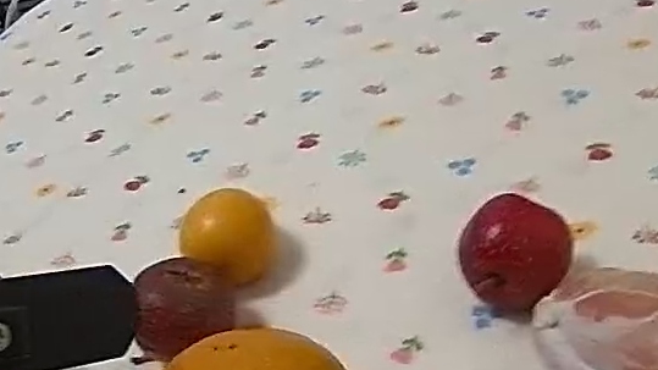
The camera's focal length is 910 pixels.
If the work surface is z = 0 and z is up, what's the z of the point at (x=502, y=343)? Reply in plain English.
Its height is 0.0 centimetres.
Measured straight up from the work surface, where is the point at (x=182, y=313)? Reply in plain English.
Its height is 1.6 centimetres.
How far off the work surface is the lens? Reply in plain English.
The camera is at 14.3 centimetres.
